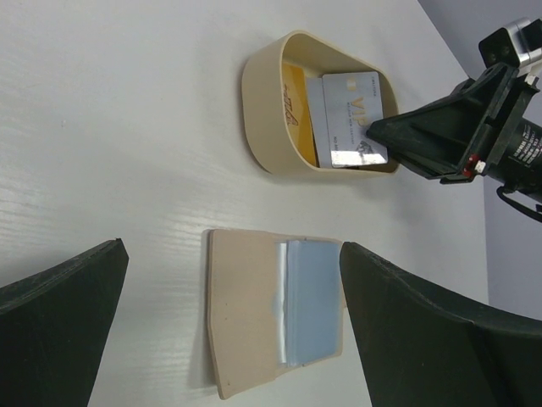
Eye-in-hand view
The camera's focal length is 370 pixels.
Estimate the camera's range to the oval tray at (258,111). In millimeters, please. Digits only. 253
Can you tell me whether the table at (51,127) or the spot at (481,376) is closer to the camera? spot at (481,376)
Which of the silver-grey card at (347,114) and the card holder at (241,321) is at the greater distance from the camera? silver-grey card
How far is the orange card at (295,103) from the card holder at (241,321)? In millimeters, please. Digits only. 175
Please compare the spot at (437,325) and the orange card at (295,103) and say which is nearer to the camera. spot at (437,325)
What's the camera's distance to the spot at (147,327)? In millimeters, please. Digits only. 198
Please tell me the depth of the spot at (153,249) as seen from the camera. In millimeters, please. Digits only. 205
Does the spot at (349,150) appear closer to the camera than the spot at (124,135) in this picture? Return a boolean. False
